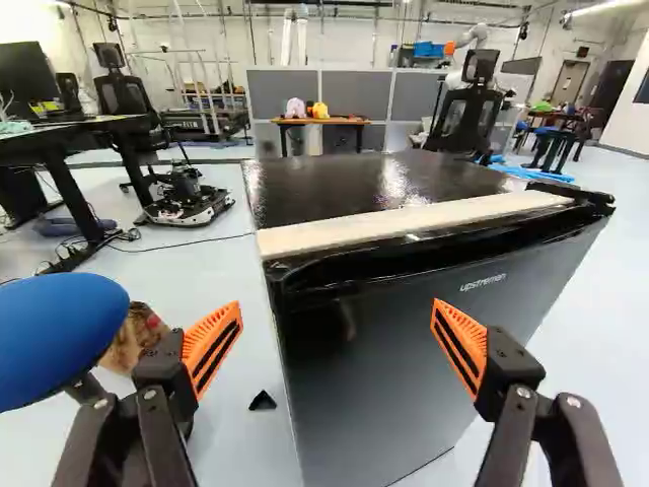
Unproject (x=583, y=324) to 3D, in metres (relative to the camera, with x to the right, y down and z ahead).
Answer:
(1.241, 0.356, 1.177)

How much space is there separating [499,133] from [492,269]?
12.814 ft

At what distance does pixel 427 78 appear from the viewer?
9.152 feet

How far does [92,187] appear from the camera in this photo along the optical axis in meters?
2.754

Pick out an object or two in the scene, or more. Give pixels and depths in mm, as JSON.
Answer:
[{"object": "closed black boxy fridge", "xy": [376, 395], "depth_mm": 321}]

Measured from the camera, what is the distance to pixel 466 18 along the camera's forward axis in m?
6.143

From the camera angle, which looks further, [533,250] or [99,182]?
[99,182]

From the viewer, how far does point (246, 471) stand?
67.6 centimetres

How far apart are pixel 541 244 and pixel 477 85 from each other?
1690 millimetres

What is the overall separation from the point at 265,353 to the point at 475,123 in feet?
6.057

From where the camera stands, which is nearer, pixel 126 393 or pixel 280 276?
pixel 280 276

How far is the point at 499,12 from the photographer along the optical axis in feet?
19.568

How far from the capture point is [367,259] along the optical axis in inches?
8.26

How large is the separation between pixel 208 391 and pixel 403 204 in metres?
0.956

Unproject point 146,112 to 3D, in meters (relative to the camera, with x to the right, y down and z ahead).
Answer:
(-1.477, -1.106, 1.875)

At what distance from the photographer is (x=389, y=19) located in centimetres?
636.4

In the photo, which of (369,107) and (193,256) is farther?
(369,107)

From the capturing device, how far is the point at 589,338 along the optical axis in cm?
110.2
